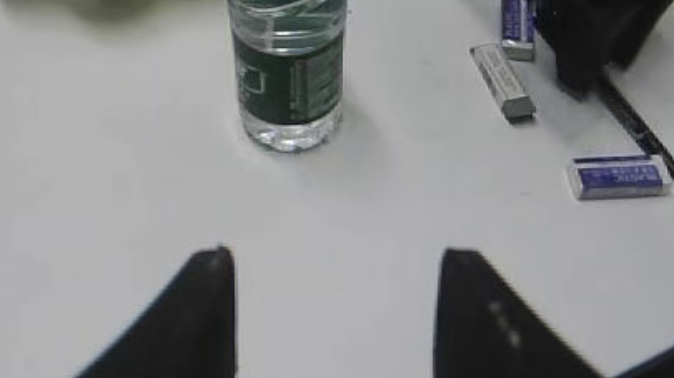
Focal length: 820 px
Q1. Does the eraser @ x=599, y=177 appear on the right-hand side relative to the gripper?
A1. Yes

Q2. How far in the gripper's pointing direction does the eraser @ x=599, y=177 lie beyond the fingertips (m)? Leave out the unit.
A2. 0.286

